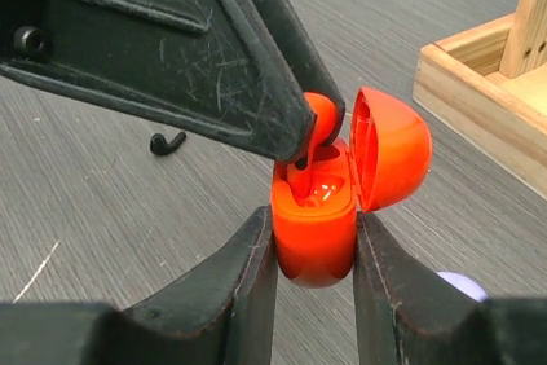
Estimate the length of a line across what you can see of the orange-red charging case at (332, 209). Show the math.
Physical size: about 5.1 cm
Edges: (300, 284), (383, 93)
Size in the image = sqrt((383 - 300)^2 + (284 - 93)^2) = 208 px
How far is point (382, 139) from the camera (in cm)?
11.1
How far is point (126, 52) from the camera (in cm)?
11.9
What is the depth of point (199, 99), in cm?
11.6
